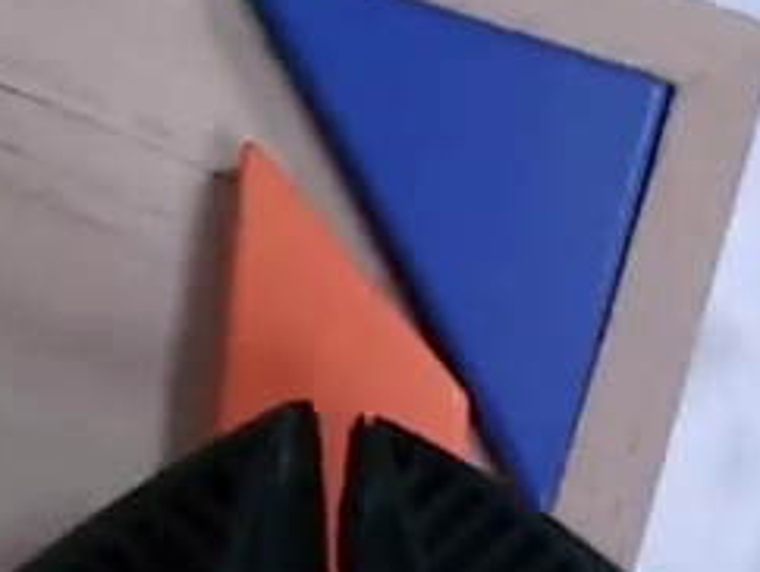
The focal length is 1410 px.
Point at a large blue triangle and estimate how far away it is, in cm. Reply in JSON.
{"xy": [494, 149], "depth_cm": 14.6}
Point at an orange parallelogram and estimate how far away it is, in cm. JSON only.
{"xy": [312, 331], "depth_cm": 14.3}
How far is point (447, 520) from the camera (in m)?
0.11
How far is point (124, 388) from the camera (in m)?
0.14
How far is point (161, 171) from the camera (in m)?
0.15
